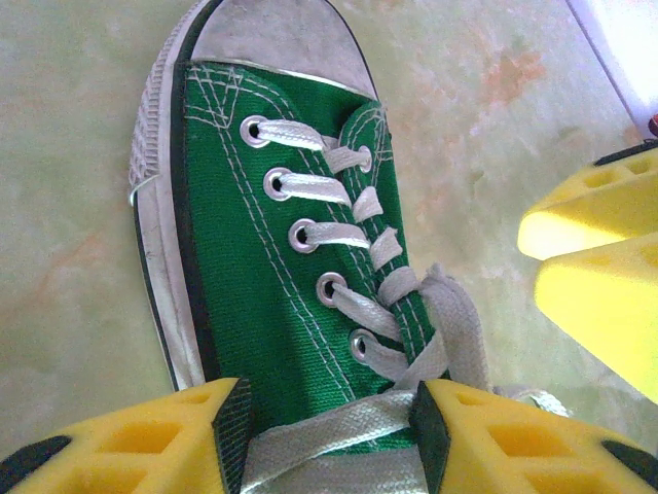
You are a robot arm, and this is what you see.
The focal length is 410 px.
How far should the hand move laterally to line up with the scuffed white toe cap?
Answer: left: 1.1 cm
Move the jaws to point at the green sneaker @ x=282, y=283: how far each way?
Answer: left: 1.4 cm / up: 1.2 cm
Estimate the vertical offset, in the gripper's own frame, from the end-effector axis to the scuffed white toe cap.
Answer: up: 6.8 cm
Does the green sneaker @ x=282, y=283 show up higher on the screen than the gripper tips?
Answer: yes
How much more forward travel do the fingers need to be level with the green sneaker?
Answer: around 1.9 cm
